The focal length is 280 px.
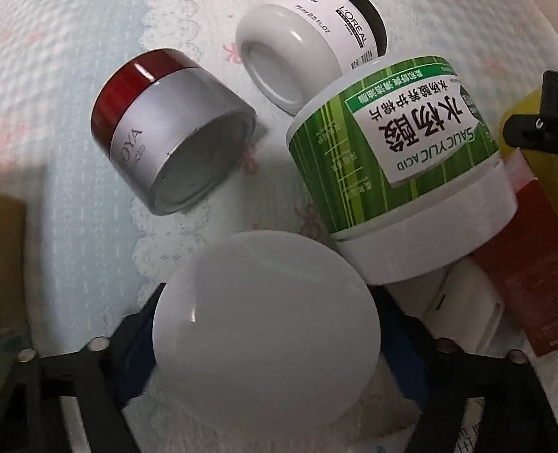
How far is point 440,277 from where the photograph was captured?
12.4 centimetres

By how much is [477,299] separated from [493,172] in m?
0.092

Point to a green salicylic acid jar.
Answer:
(392, 173)

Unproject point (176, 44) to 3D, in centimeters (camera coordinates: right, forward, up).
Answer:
(-5.8, 12.8, 10.3)

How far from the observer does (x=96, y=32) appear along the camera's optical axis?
0.128 metres

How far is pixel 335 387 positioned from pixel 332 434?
0.059 metres

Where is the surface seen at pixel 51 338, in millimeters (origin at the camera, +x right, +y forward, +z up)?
(-116, 100, -58)

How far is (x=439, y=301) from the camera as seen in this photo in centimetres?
12.3

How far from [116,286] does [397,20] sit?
0.230m

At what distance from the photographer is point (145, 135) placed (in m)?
0.083

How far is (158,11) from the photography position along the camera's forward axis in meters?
0.132

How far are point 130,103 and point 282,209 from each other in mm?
75

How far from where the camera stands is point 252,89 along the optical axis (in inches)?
5.00

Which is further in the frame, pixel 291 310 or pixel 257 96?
pixel 257 96

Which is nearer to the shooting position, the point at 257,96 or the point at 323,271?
the point at 323,271

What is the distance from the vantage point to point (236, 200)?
119 millimetres

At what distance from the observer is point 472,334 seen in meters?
0.119
